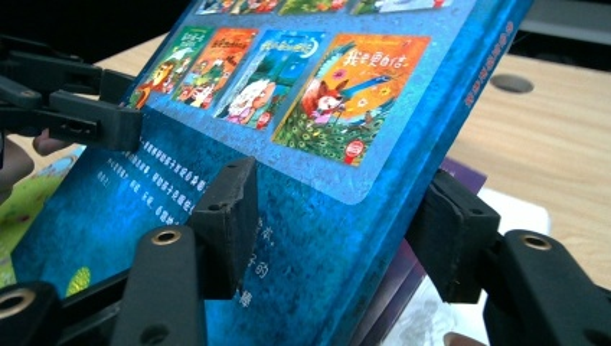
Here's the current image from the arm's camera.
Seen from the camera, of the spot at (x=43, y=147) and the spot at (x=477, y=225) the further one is the spot at (x=43, y=147).
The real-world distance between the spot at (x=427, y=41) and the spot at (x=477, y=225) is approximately 54 mm.
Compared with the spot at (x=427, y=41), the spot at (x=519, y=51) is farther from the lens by 1697 mm.
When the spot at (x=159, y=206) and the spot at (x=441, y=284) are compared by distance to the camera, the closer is the spot at (x=441, y=284).
